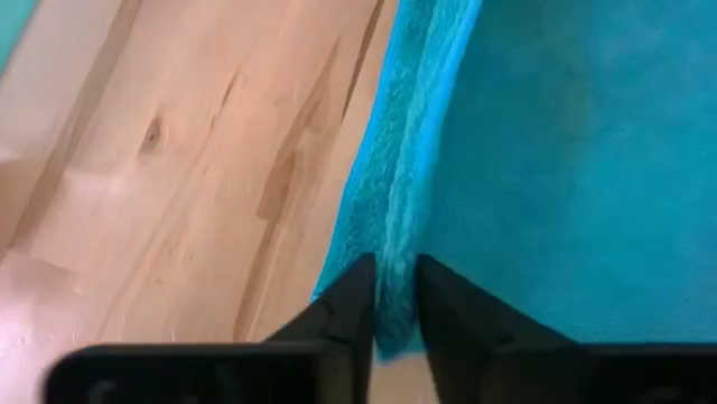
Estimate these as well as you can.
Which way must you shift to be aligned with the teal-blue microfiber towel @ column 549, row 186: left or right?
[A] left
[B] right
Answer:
B
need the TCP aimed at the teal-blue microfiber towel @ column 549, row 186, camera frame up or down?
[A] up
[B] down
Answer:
A
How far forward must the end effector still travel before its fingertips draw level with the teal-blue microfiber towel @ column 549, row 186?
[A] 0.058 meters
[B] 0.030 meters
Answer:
B
